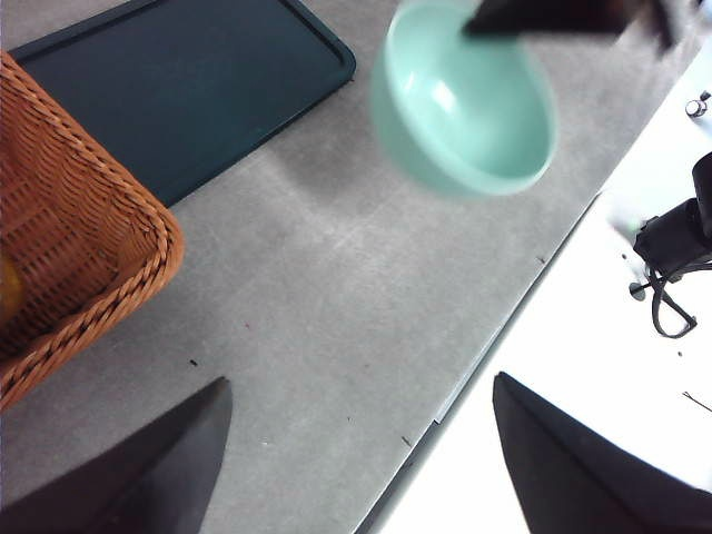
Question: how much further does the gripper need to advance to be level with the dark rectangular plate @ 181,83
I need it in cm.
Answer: 33.6

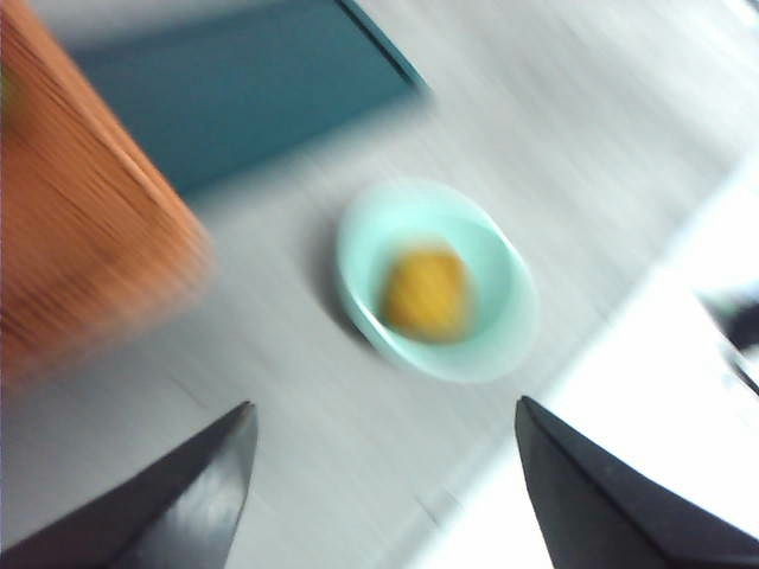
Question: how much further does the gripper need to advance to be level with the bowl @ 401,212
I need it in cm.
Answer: 27.1

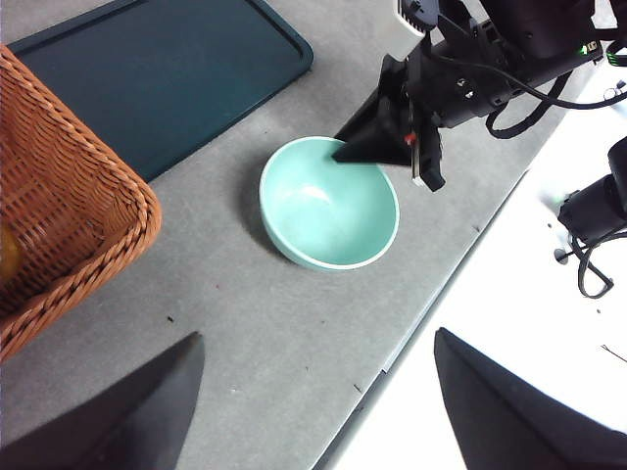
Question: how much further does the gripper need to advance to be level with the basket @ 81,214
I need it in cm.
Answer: 21.5

